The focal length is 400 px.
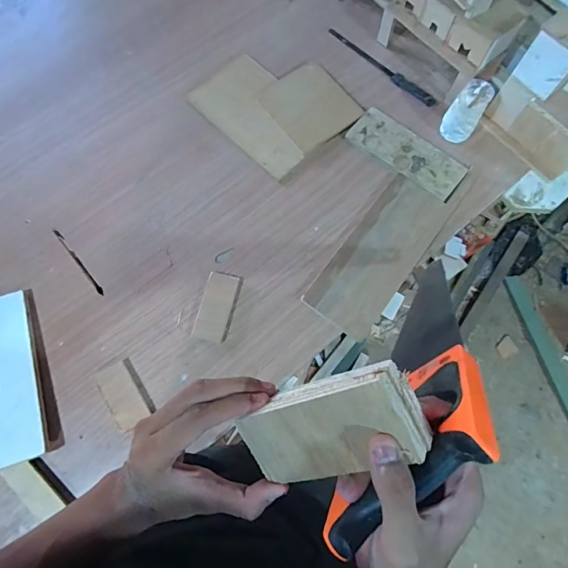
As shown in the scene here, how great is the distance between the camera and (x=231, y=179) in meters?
0.811

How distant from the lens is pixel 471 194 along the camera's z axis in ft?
2.623

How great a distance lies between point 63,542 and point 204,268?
1.683 feet

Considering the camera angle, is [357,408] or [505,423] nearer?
[357,408]

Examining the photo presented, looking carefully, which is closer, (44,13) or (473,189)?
(473,189)

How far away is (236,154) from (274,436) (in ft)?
2.200

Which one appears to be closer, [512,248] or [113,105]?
[113,105]

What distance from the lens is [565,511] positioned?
1.297 m

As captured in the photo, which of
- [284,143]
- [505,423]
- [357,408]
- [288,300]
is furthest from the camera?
[505,423]

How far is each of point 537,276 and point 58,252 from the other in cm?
157.4

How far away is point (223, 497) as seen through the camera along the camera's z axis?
0.276 metres

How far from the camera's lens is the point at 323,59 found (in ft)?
2.927

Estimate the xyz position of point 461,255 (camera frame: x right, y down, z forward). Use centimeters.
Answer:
(61.6, -10.0, 140.0)

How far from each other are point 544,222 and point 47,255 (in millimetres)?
1633

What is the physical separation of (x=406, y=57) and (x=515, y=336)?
106.2cm

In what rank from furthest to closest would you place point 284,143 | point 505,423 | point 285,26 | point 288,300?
1. point 505,423
2. point 285,26
3. point 284,143
4. point 288,300

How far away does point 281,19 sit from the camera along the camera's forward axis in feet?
3.058

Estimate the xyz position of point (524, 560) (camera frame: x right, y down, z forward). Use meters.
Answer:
(0.752, 0.865, 1.262)

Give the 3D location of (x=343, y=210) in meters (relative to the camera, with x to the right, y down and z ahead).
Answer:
(0.118, -0.146, 0.797)

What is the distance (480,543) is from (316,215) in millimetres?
1188

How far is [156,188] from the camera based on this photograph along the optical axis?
2.678 feet

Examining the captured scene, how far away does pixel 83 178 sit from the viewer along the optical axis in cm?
83.2

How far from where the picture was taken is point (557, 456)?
1343 mm
